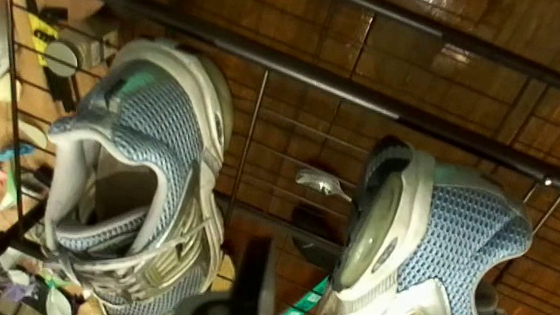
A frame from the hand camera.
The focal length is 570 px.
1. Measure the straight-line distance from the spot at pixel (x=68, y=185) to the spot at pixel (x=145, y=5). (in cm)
Approx. 12.5 cm.
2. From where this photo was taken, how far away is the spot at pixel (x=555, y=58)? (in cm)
Approx. 63.3 cm.
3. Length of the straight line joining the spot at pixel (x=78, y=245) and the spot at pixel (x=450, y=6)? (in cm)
Approx. 48.6 cm.
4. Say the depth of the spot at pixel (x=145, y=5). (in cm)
Approx. 38.0 cm.
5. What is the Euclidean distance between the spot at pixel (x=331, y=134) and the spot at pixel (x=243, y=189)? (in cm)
Approx. 18.9 cm.
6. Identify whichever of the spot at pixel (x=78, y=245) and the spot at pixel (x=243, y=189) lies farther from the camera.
The spot at pixel (x=243, y=189).
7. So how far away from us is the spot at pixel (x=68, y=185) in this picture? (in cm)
Approx. 36.6 cm.
